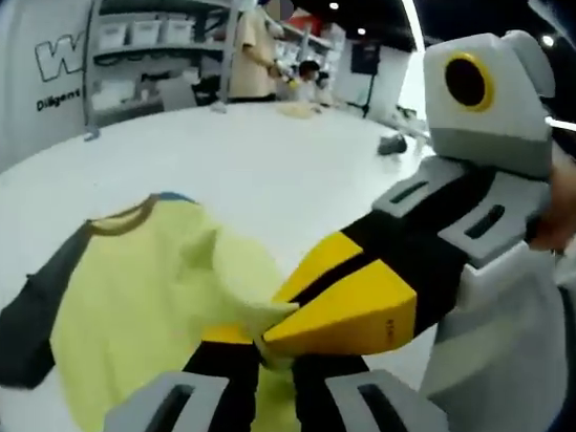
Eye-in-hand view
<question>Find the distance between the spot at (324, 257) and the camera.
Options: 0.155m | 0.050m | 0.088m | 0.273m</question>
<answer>0.088m</answer>
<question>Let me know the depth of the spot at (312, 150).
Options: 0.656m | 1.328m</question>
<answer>0.656m</answer>
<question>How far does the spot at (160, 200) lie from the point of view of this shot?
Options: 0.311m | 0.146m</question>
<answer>0.311m</answer>
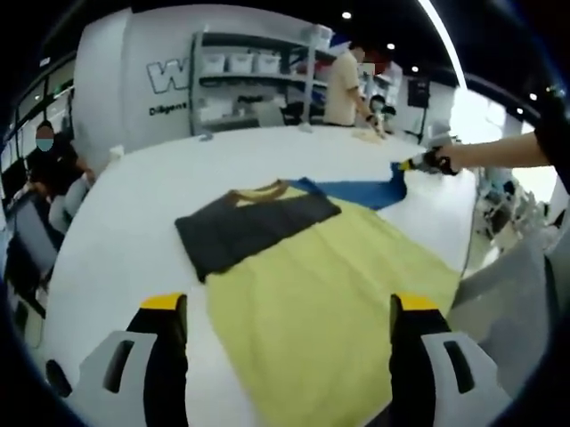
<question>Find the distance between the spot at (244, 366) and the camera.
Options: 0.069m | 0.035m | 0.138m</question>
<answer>0.138m</answer>
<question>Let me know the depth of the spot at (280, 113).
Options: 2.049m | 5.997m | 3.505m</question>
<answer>2.049m</answer>
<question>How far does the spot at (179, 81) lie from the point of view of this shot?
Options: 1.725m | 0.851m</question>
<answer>1.725m</answer>
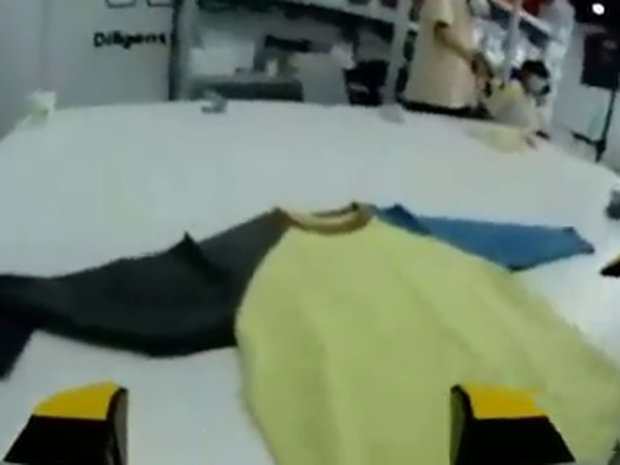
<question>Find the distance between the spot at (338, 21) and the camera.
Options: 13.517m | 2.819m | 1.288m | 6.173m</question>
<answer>2.819m</answer>
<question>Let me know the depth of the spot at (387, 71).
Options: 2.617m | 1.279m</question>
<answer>2.617m</answer>
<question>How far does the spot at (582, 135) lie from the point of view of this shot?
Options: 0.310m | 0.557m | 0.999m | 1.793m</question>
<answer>1.793m</answer>
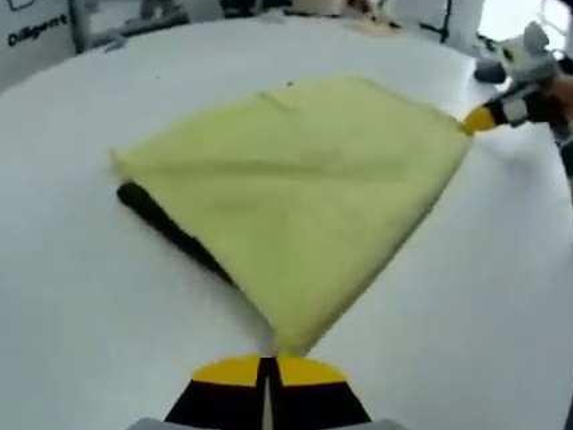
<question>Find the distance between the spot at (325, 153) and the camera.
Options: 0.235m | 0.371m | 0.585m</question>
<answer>0.235m</answer>
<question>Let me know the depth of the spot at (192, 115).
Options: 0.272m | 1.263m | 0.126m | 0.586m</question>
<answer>0.272m</answer>
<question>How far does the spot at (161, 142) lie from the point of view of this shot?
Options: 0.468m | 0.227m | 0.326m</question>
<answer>0.227m</answer>
